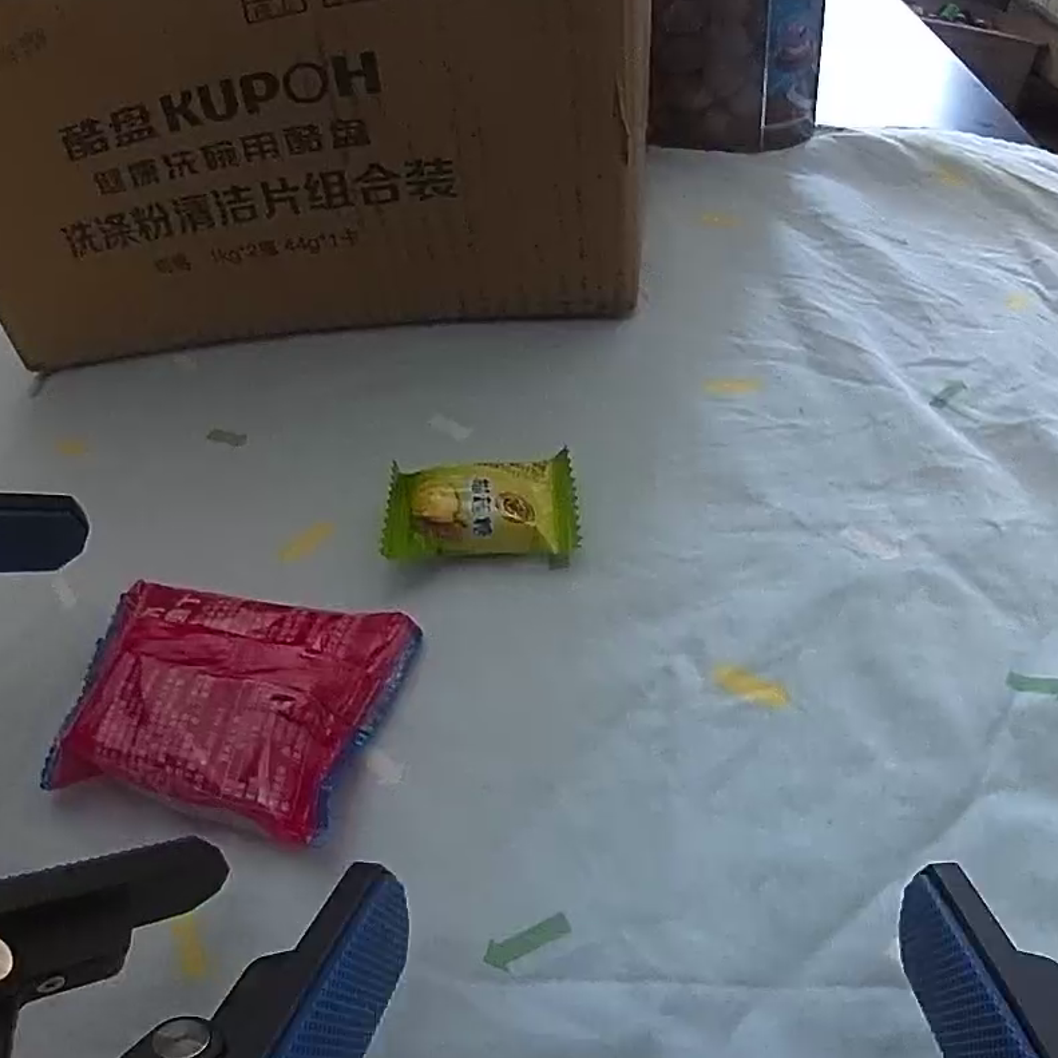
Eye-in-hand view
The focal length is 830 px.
For the small candy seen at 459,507 to get to the red packet, it must be dragged across the image to the left.
Looking at the image, the small candy is positioned relative to the large KUPOH cardboard box seen at 341,91 in this vertical direction: down.
Toward the red packet, the small candy must move in the image in this vertical direction: down.
With the camera unmoved, the horizontal direction the large KUPOH cardboard box seen at 341,91 must move in to be centred is right.
